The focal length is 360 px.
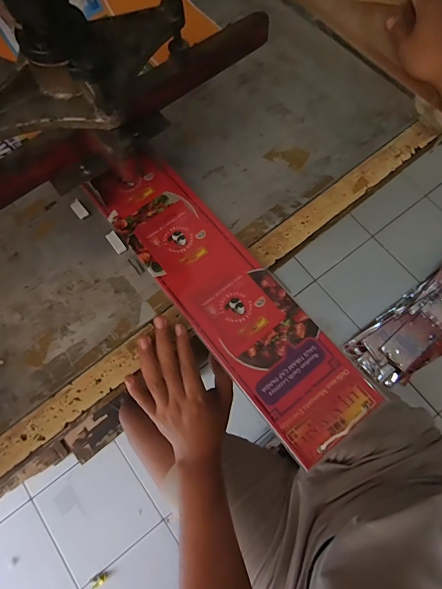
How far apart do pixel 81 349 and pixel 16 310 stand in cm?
9.2

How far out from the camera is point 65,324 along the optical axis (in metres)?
0.40

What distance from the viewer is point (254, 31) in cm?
44.7

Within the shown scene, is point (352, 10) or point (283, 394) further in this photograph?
point (352, 10)

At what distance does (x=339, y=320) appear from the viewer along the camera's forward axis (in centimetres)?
136.2

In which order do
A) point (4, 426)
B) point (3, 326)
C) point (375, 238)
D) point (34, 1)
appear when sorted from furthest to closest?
point (375, 238), point (3, 326), point (4, 426), point (34, 1)

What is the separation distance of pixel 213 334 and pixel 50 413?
0.19 meters

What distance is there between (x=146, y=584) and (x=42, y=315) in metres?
1.13

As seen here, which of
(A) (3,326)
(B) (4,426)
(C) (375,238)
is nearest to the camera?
(B) (4,426)

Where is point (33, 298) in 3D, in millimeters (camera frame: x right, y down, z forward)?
(-215, 4, 415)

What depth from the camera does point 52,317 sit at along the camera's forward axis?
40.7cm

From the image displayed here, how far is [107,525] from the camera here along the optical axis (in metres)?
1.15

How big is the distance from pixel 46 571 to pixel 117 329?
1.16 metres

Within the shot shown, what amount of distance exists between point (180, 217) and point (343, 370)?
10.05 inches

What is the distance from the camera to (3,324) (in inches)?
15.90

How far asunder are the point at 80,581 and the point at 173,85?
1.36 m

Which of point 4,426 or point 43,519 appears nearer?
point 4,426

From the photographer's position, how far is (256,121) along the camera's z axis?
19.27 inches

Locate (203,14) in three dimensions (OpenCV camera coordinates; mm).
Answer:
(-27, -435, 561)

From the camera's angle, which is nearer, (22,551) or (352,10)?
(352,10)

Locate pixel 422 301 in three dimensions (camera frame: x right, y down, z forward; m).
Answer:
(0.752, 0.025, 1.351)

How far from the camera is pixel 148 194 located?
17.83 inches

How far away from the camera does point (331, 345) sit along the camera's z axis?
0.39m
